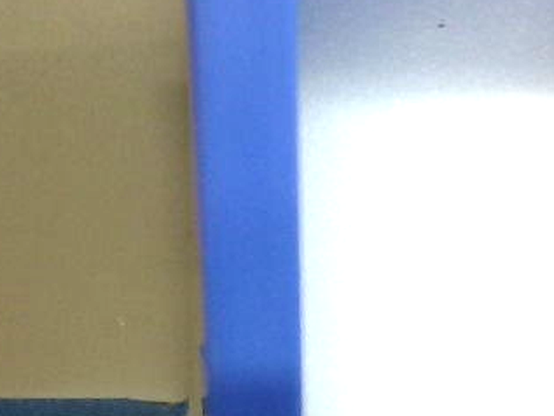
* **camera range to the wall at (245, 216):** 0.104 metres
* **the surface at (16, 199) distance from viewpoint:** 0.314 metres
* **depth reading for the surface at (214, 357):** 0.107 metres
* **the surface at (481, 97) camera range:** 0.319 metres
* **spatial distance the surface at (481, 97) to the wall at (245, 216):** 0.234 metres
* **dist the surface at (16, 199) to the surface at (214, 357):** 0.229 metres
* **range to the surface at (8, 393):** 0.329 metres
